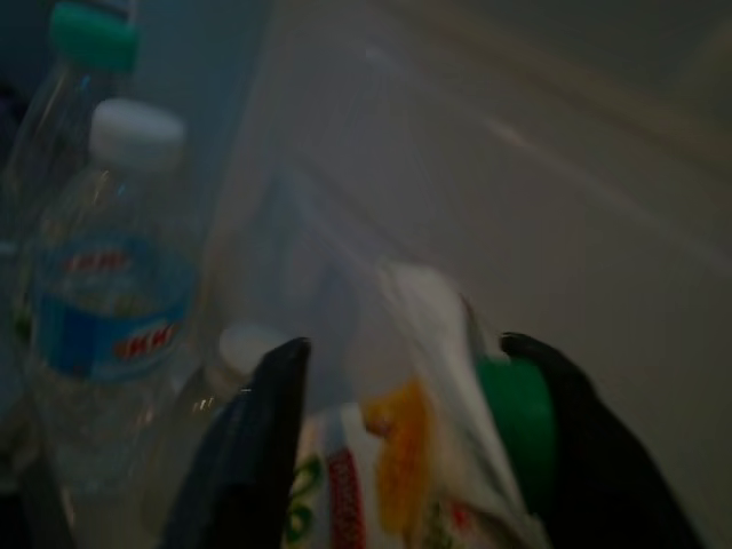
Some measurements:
### Give the depth of the small bottle at 517,426 relative to the camera. Measure in centimeters. Just the number.
7.2

### For this image, determine the depth of the point at 248,408. Measure in centimeters. Just the number.
7.6

### How far from the camera would you say the point at 227,435 is in centimeters? Just the number.
7.2

### I'm wondering how far the point at 643,455 is from the small bottle at 517,426. Measure in centimeters. Just the number.
1.9

### What's the as-the-crow-flies distance from the point at 657,476 to the point at 530,381 in centimeters? Just the number.
2.1

### Compute the norm of the vector from the point at 248,408 to the point at 543,487. Measure in centimeters. Just the number.
4.9

